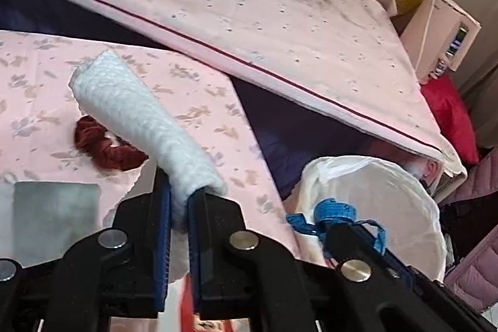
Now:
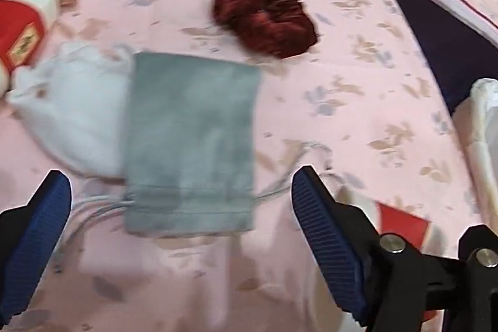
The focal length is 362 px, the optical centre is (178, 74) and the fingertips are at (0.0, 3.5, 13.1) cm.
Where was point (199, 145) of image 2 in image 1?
[56, 240]
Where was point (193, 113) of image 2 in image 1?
[51, 220]
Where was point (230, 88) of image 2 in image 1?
[77, 201]
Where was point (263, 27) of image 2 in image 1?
[107, 152]
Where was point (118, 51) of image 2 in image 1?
[7, 177]
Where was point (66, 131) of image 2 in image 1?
out of view
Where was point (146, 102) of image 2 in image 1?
[21, 216]
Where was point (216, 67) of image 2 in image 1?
[67, 188]
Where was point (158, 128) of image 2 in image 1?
[30, 231]
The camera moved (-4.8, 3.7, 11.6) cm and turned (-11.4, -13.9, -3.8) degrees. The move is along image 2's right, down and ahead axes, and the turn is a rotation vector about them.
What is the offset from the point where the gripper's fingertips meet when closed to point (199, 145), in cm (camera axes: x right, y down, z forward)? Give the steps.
Match in image 1: (56, 240)
Lens distortion: too large to triangulate
Depth ≈ 18.3 cm
Right of the camera = (x - centre x) * depth / focal length = (199 - 178) * 18.3 / 362 = 1.1 cm
Down from the camera = (y - centre y) * depth / focal length = (145 - 74) * 18.3 / 362 = 3.6 cm
Offset = (right, down, depth) - fingertips = (1.1, 3.6, 18.3) - (0.0, 3.5, 13.1) = (1.1, 0.1, 5.2) cm
If I closed now, would that point be between the fingertips? no
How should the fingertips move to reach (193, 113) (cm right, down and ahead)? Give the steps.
Match in image 1: (51, 220)
Lens distortion: too large to triangulate
Depth ≈ 18.7 cm
Right of the camera = (x - centre x) * depth / focal length = (193 - 178) * 18.7 / 362 = 0.8 cm
Down from the camera = (y - centre y) * depth / focal length = (113 - 74) * 18.7 / 362 = 2.0 cm
Offset = (right, down, depth) - fingertips = (0.8, 2.0, 18.7) - (0.0, 3.5, 13.1) = (0.8, -1.5, 5.6) cm
If I closed now, would that point be between the fingertips? no
